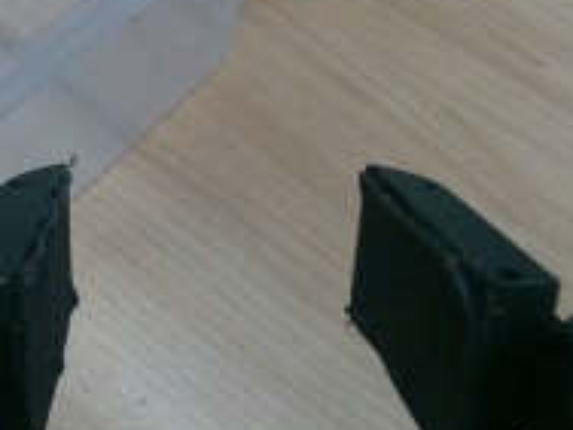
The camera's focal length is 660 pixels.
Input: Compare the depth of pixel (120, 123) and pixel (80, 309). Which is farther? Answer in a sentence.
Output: Pixel (120, 123) is the farther one.
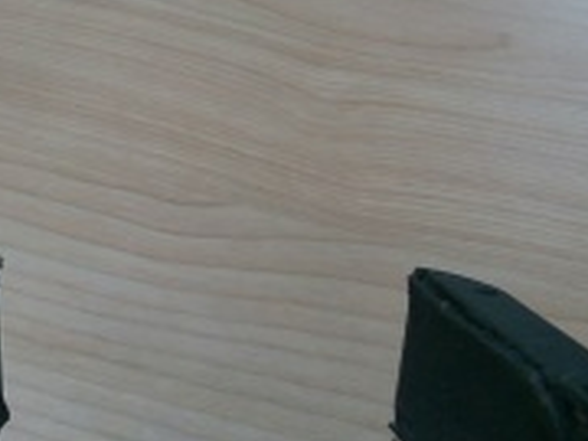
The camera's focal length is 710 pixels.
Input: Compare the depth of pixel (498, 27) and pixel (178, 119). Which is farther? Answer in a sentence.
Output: Pixel (498, 27) is the farther one.
